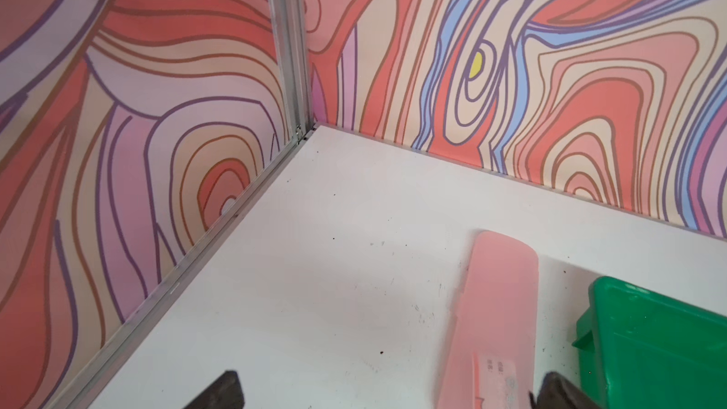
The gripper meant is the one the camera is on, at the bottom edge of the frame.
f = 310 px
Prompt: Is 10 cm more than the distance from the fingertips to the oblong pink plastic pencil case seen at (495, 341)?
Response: no

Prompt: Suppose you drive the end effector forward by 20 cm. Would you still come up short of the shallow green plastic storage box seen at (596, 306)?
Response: no

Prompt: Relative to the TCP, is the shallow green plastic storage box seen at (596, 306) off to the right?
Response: yes

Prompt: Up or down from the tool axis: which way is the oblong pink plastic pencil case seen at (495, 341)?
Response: down

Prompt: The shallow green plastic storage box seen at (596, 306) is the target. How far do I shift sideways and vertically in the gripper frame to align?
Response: right: 18.6 cm, down: 10.3 cm

